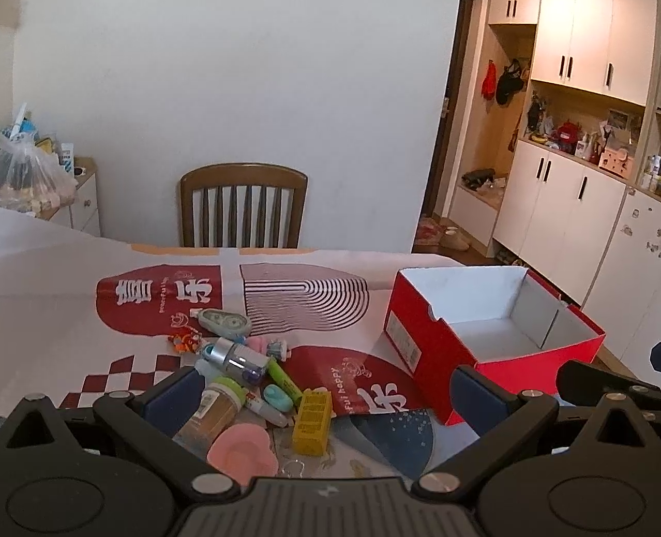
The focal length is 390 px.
Looking through the camera, the spice jar at x=214, y=406 is about 14.2 inches away.
Relative to the camera, the tape dispenser at x=222, y=321 sits at a depth of 20.8 inches.
Of the silver tube at x=235, y=356 and the glossy printed sheet at x=46, y=294, the shallower in depth is the silver tube.
The pink disc at x=242, y=449 is at a depth of 13.8 inches.
The spot at pixel x=510, y=64 sits 106.5 inches from the camera.
For the yellow block at x=312, y=413 versus the spot at pixel x=545, y=343, closer to the camera is the yellow block at x=312, y=413.
The spot at pixel x=586, y=39 is more remote from the camera than the spot at pixel x=45, y=338 by 48.6 inches.
